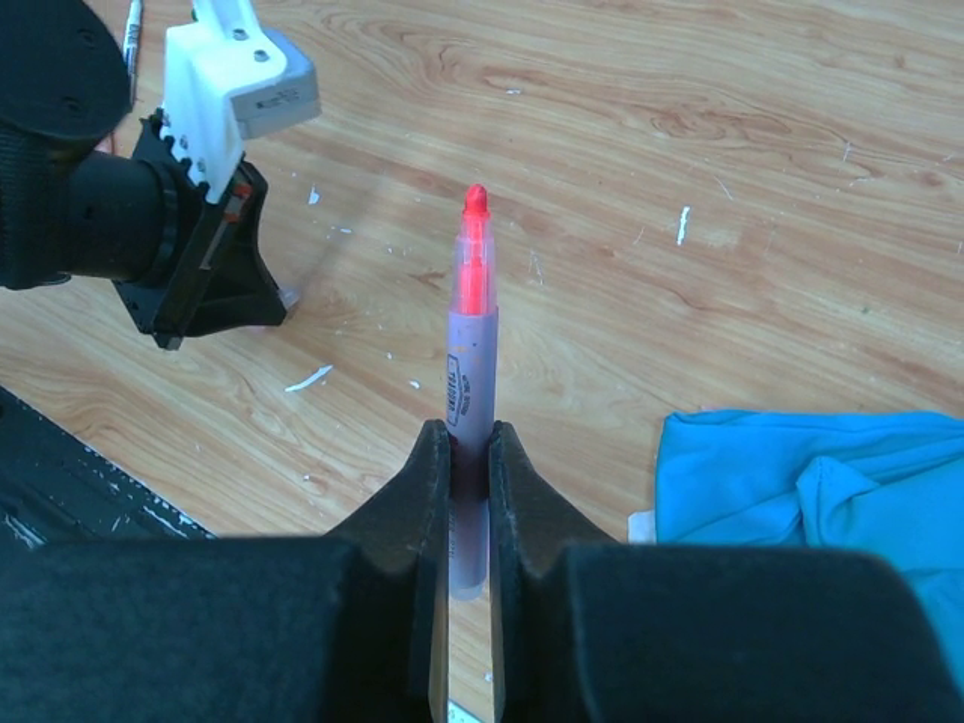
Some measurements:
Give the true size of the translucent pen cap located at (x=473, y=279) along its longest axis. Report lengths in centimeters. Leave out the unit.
2.6
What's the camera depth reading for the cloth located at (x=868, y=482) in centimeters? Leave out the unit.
24.7
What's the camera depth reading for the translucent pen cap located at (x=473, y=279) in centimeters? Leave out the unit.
11.9
